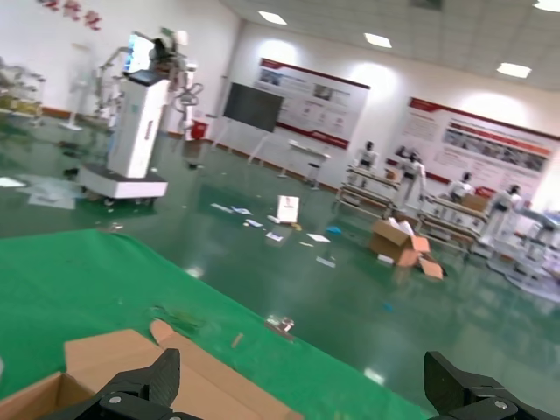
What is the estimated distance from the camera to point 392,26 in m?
5.89

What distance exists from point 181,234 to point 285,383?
2.63m

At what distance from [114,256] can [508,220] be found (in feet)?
21.39

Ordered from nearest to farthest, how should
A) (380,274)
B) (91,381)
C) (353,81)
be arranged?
(91,381), (380,274), (353,81)

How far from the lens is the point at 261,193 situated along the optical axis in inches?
213.50

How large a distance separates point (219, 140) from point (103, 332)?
7.78 metres

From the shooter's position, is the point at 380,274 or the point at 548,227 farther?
the point at 548,227

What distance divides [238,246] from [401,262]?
2021 millimetres

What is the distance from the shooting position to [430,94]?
6.60m

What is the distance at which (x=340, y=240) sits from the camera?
14.887 ft

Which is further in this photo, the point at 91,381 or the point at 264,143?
the point at 264,143

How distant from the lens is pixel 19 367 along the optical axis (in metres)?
0.45

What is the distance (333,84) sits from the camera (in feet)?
23.39

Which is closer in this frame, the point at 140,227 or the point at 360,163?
the point at 140,227

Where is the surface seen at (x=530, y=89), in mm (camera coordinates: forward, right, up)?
(6059, 4449, 2194)

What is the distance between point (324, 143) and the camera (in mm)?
7311

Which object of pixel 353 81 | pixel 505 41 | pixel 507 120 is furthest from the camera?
pixel 353 81

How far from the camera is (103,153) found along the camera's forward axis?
4.57 m

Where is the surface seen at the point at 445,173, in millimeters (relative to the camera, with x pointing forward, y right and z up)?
(6578, 3159, 745)

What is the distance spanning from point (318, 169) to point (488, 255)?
357.8cm

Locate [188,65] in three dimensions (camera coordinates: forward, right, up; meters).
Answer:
(3.115, -0.852, 1.344)

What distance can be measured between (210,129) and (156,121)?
518.0cm

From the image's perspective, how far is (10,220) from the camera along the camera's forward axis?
2191 mm
